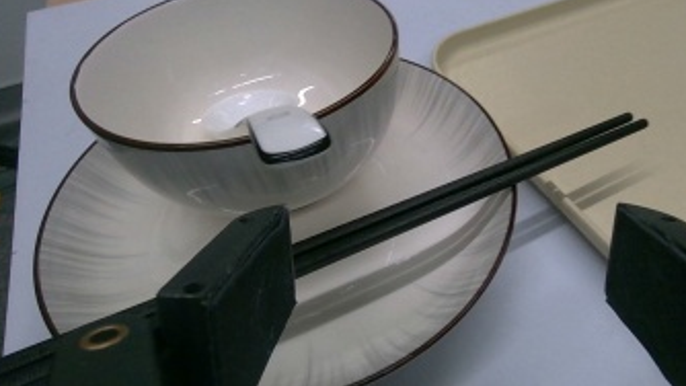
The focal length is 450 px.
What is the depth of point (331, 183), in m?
0.161
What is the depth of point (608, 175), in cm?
20.8
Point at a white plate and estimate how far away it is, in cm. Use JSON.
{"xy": [385, 300], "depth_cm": 16.7}
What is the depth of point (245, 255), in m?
0.075
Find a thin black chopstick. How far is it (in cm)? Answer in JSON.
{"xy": [360, 233], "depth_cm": 14.9}
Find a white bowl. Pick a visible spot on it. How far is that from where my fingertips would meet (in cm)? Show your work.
Where the fingertips would meet: pixel (442, 235), depth ~ 11.4 cm
White bowl: pixel (245, 46), depth ~ 20.5 cm
Ahead = object depth - fingertip depth = 20.5 - 11.4 = 9.1 cm
Right of the fingertips ~ -8.3 cm
Down from the fingertips ~ -8.1 cm
Distance = sqrt(ahead**2 + right**2 + down**2) = sqrt(9.1**2 + (-8.3)**2 + (-8.1)**2) = 14.7 cm
